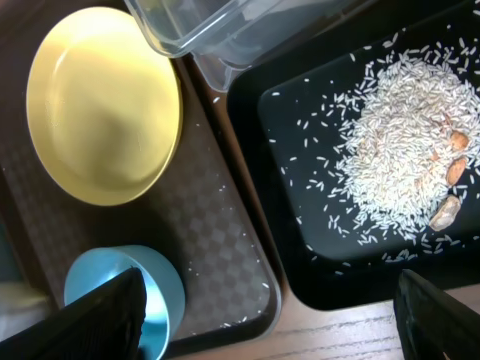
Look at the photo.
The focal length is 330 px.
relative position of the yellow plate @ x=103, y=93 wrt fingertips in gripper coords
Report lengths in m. 0.164 meters left, 0.015 meters up and 0.255 meters forward
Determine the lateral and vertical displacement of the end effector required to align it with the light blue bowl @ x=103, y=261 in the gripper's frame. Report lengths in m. 0.158 meters left and 0.131 meters down
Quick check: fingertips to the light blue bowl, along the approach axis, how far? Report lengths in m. 0.178 meters
